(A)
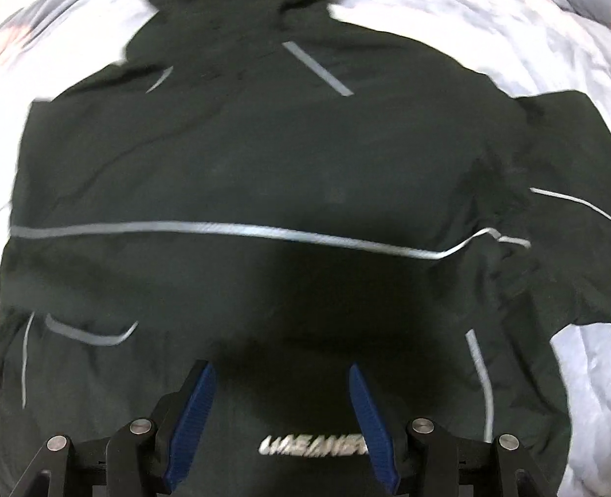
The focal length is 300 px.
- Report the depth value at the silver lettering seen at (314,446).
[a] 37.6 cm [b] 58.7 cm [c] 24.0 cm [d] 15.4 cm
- d
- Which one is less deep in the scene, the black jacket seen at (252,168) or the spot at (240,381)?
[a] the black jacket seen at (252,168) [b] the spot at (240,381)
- b
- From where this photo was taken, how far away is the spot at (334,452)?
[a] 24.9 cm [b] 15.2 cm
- b
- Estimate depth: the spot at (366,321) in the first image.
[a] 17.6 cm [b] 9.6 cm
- a
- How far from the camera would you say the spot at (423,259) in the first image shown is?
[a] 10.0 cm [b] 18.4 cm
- b
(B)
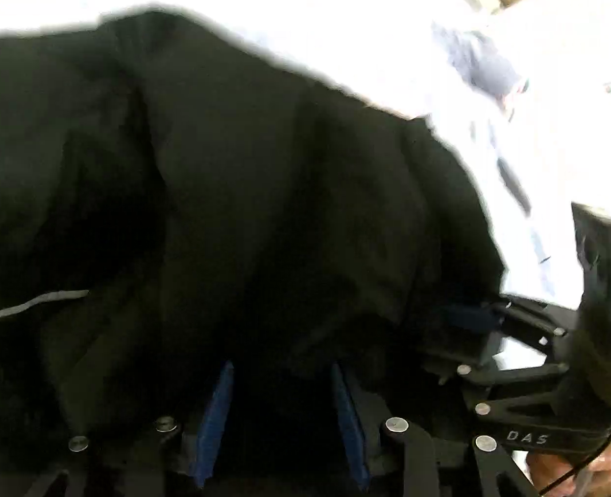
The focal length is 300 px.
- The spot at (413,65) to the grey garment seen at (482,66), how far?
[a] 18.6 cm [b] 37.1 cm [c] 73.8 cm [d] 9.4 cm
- b
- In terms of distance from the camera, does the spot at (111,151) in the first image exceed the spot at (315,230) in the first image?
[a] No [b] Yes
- b
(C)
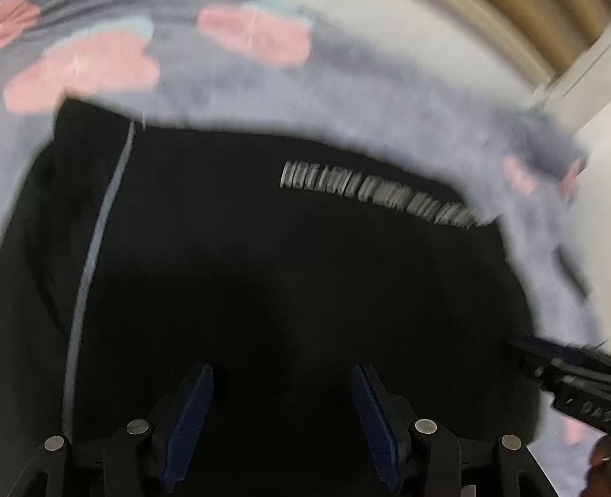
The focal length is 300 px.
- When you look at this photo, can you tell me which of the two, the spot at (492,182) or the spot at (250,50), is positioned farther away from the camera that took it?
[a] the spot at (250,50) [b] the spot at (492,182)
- b
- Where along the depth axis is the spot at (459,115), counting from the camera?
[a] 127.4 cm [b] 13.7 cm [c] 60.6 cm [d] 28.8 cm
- c
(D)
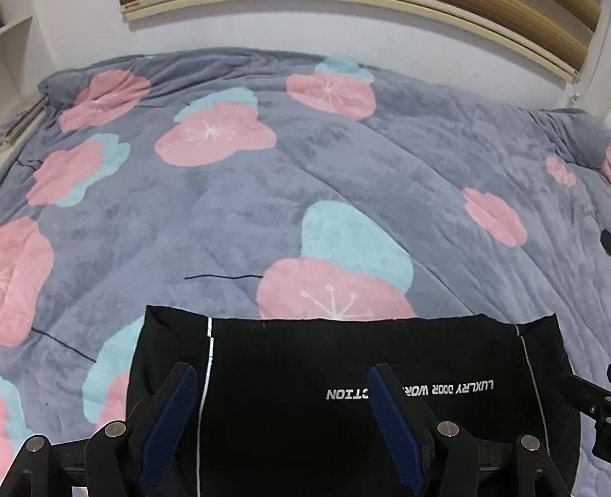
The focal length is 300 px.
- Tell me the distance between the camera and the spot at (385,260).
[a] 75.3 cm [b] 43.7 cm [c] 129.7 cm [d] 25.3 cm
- b
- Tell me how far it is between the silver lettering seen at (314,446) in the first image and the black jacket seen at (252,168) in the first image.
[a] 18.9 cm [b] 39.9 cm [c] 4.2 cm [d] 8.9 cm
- a
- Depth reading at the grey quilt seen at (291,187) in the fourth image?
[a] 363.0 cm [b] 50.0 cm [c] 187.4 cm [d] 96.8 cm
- b
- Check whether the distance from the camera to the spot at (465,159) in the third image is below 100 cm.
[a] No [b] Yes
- b
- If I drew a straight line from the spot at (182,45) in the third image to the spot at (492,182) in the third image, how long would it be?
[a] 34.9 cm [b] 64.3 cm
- b
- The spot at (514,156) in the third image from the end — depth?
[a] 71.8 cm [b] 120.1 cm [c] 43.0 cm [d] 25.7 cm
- a
